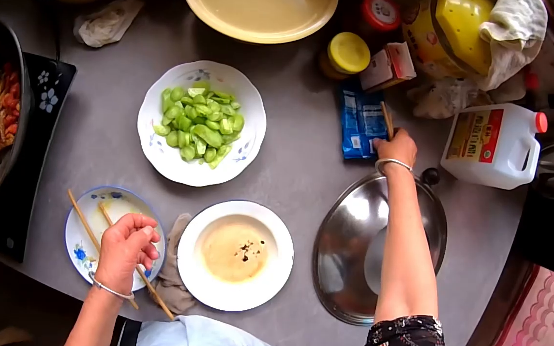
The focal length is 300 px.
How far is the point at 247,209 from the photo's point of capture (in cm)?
49.5

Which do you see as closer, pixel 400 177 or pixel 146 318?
pixel 400 177

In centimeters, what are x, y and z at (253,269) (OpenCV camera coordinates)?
(-4.2, 17.1, 51.1)

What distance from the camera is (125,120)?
461 millimetres

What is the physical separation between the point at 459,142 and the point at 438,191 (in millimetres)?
120

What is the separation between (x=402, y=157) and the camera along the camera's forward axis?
0.44 meters

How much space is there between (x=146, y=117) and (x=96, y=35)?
7.57 inches

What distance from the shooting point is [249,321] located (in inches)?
20.32

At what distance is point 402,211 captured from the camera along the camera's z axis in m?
0.38

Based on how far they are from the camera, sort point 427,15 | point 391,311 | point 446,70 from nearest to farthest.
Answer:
1. point 391,311
2. point 427,15
3. point 446,70

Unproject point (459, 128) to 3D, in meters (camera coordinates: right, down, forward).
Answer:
(0.393, -0.108, 0.555)

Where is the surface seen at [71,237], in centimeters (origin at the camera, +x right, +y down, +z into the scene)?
(-35.4, 10.1, 41.9)

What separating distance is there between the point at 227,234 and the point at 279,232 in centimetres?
8.9

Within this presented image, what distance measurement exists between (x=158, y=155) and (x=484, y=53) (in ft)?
1.65

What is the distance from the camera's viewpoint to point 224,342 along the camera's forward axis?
36.6 centimetres

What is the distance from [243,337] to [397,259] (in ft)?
0.82

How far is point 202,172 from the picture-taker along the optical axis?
459 mm

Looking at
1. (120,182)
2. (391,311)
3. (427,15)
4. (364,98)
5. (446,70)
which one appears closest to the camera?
(391,311)

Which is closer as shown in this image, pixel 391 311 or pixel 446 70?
pixel 391 311

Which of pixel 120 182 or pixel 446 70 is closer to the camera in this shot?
pixel 446 70

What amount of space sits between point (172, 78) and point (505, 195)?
33.43 inches

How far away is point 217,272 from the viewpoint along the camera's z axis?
0.49 metres

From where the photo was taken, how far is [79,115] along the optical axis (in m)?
0.44
